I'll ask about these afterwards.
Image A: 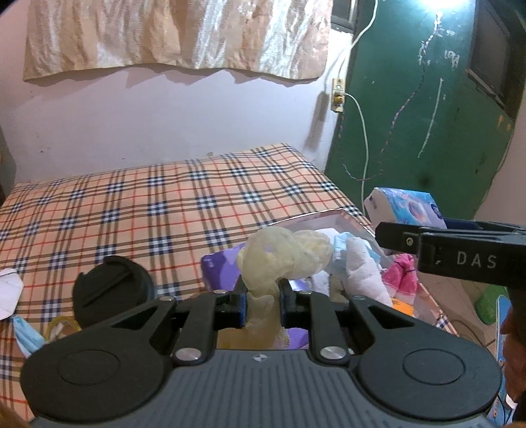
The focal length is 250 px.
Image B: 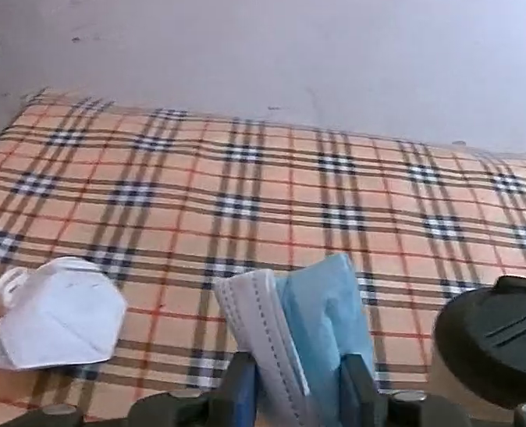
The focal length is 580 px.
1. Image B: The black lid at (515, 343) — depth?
Approx. 25.2 centimeters
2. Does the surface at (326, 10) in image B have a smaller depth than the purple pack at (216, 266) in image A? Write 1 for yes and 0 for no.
0
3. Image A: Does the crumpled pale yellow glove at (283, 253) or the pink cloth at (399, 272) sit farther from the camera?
The pink cloth
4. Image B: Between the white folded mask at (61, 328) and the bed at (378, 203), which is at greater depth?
The bed
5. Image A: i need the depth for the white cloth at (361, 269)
Approx. 32.4 centimeters
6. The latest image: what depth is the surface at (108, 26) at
Approx. 107.1 centimeters
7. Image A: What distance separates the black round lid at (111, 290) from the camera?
Approx. 17.8 centimeters
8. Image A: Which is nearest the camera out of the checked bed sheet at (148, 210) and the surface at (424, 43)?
The checked bed sheet at (148, 210)
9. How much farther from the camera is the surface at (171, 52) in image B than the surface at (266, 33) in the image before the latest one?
34.4 centimeters
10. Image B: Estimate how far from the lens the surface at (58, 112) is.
Approx. 65.5 centimeters
